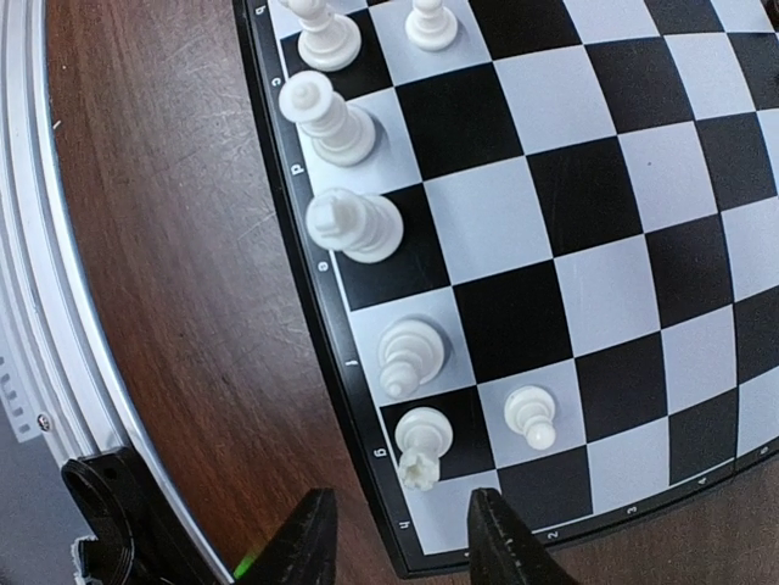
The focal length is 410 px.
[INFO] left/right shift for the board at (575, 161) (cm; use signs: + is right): 5.2
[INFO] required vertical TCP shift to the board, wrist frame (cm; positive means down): -7.7
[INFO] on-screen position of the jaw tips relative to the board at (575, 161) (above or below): below
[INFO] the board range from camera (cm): 11.2
